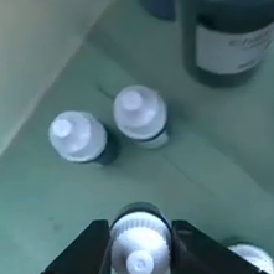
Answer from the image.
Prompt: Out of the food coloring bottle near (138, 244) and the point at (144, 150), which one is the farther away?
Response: the point at (144, 150)

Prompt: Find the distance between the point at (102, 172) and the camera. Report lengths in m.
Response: 0.172 m

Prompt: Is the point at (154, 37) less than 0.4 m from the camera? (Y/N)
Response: Y

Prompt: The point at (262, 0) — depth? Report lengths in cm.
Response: 9.6 cm

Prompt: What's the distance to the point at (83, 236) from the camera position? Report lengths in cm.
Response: 9.0 cm

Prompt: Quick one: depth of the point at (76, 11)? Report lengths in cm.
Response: 18.0 cm

